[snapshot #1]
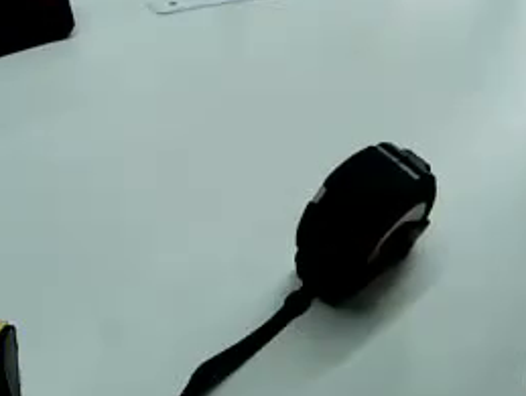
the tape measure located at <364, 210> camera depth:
0.226 metres
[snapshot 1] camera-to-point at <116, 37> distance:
0.470 metres
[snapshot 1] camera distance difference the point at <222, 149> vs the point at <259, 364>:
0.121 metres
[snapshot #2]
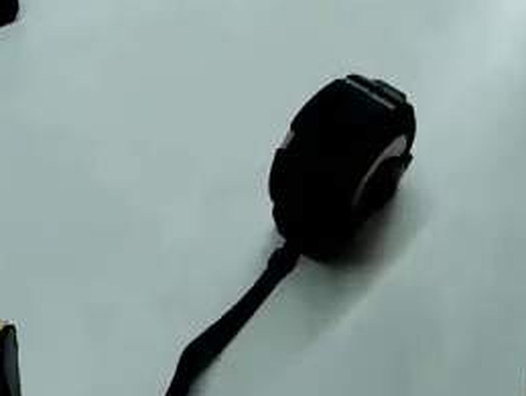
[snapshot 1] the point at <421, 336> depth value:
0.245 metres
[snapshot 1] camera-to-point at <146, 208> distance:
0.299 metres
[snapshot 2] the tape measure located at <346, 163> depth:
0.201 metres
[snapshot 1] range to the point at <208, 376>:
0.219 metres
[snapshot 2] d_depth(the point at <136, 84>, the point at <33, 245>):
0.100 metres
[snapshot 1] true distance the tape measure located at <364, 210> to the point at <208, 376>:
0.123 metres
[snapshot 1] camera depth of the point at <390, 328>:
0.249 metres
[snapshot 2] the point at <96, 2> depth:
0.437 metres
